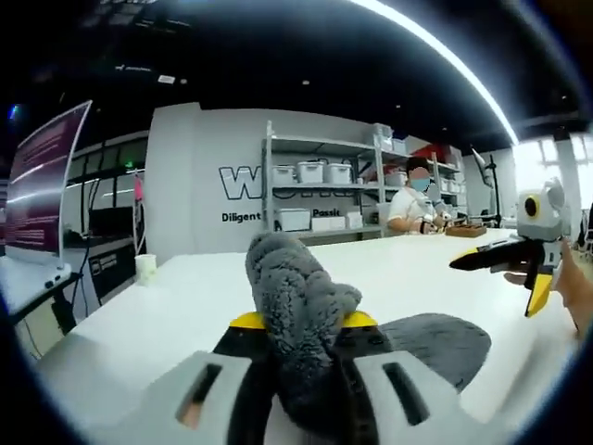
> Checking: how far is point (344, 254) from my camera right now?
Approximately 81.8 centimeters.
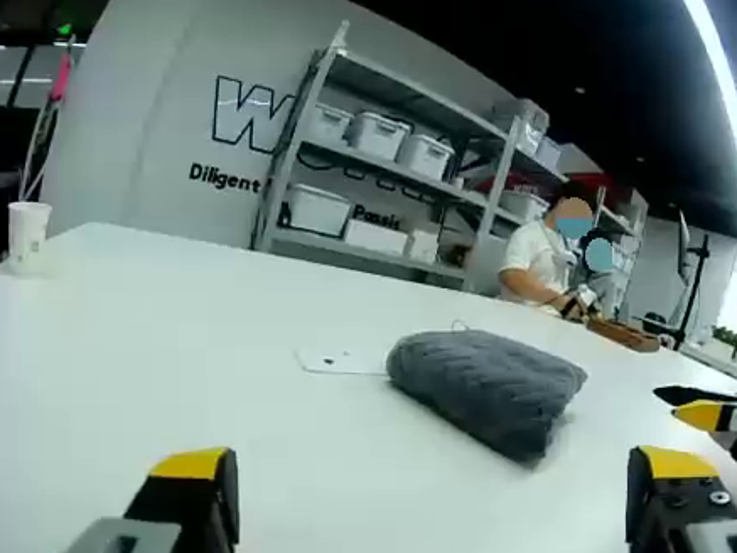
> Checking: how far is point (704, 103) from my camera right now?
Approximately 173.9 centimeters.
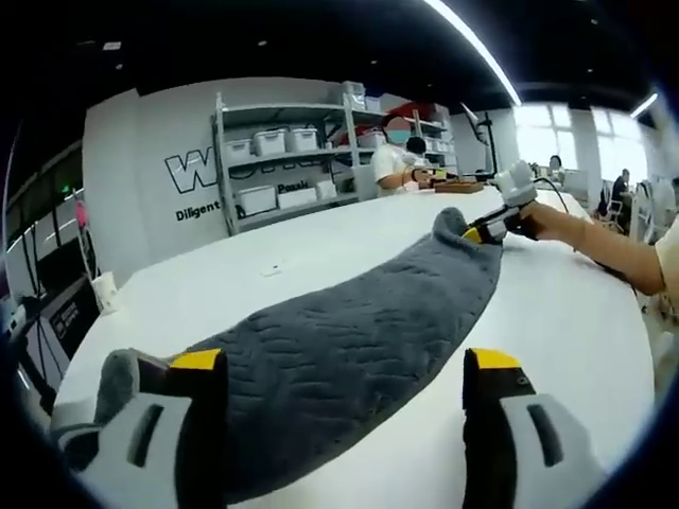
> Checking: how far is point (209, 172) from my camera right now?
Approximately 208.4 centimeters.
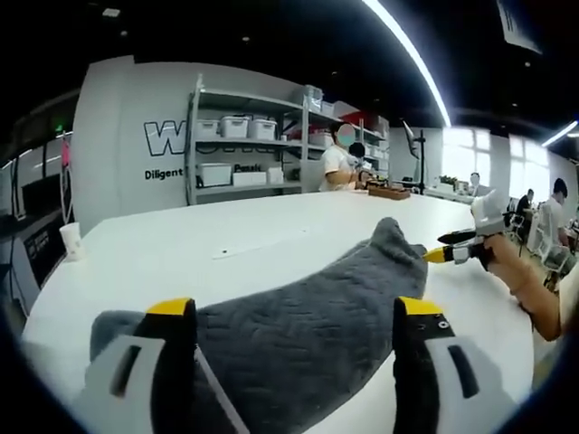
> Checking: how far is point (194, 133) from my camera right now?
Approximately 161.3 centimeters.
